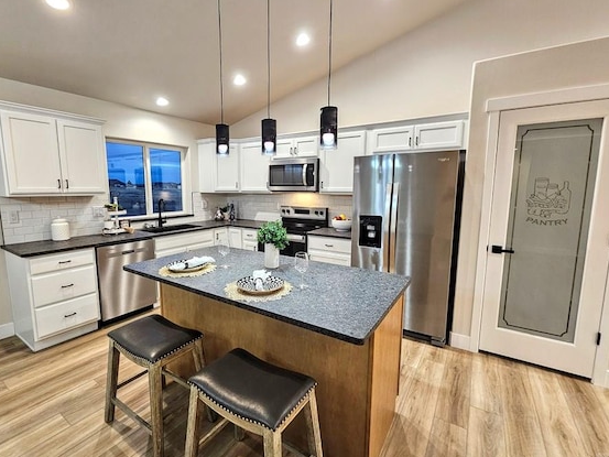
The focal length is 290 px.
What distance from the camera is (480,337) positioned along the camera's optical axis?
284cm

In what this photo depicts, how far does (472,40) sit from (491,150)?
1496 mm

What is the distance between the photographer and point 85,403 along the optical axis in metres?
2.03

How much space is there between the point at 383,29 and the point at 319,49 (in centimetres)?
73

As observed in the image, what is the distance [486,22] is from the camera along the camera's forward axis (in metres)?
3.13

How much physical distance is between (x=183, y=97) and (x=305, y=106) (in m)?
1.70

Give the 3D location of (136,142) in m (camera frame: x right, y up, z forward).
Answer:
(-2.32, 1.18, 3.82)

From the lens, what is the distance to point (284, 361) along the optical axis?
168 centimetres

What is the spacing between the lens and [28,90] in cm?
272

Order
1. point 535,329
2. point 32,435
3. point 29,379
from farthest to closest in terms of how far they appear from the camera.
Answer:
point 535,329
point 29,379
point 32,435

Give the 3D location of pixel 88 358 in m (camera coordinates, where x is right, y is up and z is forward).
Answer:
(-1.95, -1.16, 2.56)

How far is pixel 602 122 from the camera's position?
228 centimetres

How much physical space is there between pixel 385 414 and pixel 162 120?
14.0 feet

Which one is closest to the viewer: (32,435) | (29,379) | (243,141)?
(32,435)

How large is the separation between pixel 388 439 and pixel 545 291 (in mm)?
1849

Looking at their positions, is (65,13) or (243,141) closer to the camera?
(65,13)

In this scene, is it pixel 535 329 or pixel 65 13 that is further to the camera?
pixel 535 329

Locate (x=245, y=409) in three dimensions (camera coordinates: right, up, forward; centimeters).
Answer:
(-25, -73, 121)

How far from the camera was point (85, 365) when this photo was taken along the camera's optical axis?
2470 millimetres

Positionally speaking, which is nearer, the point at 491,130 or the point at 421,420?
the point at 421,420

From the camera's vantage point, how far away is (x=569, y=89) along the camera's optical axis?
7.55ft

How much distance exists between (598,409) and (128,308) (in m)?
4.18

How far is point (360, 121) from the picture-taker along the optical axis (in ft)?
12.8
